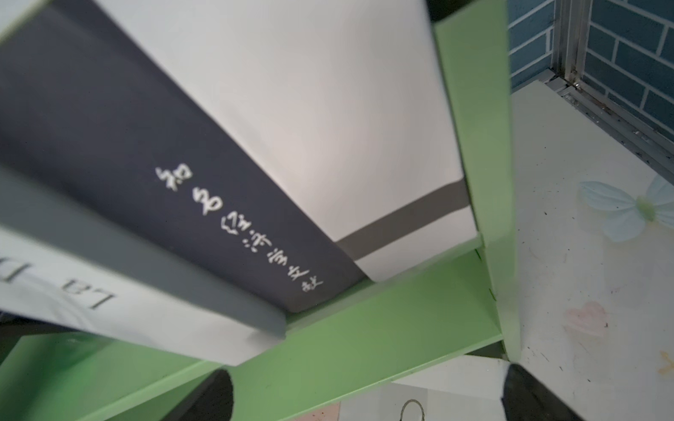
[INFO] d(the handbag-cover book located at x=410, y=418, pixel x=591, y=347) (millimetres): 194
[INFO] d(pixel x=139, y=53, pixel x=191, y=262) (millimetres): 55
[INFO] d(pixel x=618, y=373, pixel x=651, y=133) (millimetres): 328
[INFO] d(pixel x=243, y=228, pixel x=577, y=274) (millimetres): 372
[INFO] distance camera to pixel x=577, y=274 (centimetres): 29.9
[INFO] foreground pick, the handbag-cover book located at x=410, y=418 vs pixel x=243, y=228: pixel x=243, y=228
